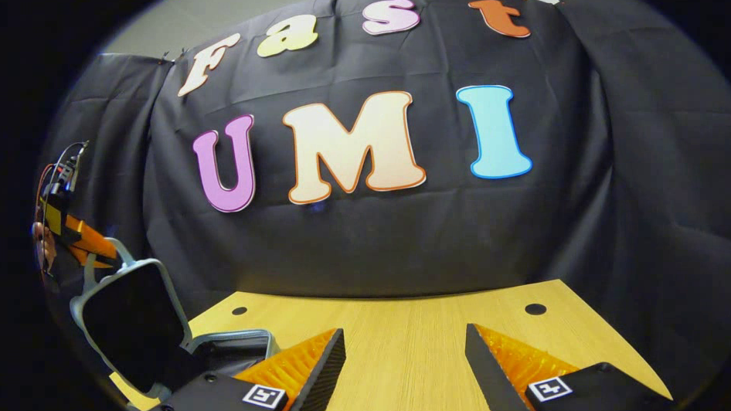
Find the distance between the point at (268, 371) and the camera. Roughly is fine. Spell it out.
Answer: nine centimetres
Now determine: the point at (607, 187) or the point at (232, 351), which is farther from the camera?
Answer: the point at (607, 187)
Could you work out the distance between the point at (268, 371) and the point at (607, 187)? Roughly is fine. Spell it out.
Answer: ninety-two centimetres
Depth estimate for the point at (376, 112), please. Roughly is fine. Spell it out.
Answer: sixty-four centimetres
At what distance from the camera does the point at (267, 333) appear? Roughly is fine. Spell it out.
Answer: forty-four centimetres
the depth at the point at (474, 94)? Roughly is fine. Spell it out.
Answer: fifty-seven centimetres
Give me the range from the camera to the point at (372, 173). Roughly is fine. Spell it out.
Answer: sixty-four centimetres
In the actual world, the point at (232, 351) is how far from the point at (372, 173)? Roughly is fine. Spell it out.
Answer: sixty-one centimetres
